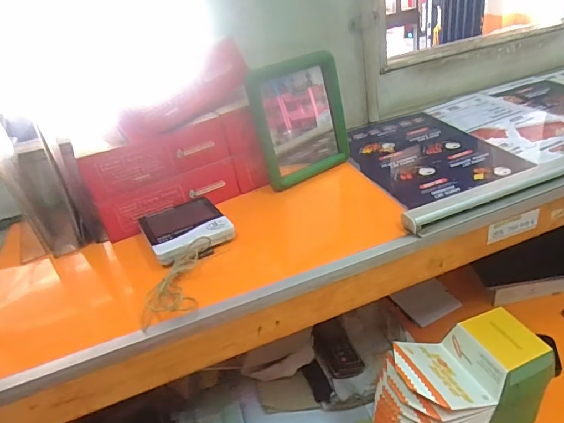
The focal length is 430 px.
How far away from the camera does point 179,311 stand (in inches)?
16.87

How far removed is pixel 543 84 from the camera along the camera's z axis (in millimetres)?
804

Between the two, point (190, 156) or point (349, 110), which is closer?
point (190, 156)

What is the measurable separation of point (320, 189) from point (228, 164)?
146 mm

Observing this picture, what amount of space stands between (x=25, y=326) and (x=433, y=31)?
8.720 ft

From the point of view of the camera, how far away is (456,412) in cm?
47.9

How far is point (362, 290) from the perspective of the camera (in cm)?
47.5

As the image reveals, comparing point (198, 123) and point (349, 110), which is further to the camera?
point (349, 110)

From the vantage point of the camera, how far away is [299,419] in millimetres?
641

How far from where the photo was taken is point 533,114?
680 millimetres

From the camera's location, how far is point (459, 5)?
2.46 m

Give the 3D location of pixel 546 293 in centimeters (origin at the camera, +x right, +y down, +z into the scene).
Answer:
(52.2, 16.3, 80.6)

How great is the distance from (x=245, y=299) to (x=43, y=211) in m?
0.30

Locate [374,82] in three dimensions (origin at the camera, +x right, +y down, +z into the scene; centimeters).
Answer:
(16.4, -22.9, 74.6)

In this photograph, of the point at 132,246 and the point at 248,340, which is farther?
the point at 132,246

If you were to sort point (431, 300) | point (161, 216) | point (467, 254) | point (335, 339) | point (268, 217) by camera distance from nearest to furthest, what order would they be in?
point (467, 254) < point (161, 216) < point (268, 217) < point (335, 339) < point (431, 300)

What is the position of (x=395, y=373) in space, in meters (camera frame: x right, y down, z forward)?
(0.138, 0.196, 0.508)

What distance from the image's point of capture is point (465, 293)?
850 mm

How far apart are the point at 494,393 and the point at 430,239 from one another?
239 mm

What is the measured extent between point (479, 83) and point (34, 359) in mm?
875

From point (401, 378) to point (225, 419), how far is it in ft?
0.96

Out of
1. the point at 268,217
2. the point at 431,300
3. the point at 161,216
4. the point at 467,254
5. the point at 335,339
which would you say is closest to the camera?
the point at 467,254

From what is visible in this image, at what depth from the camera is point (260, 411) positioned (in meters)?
0.64
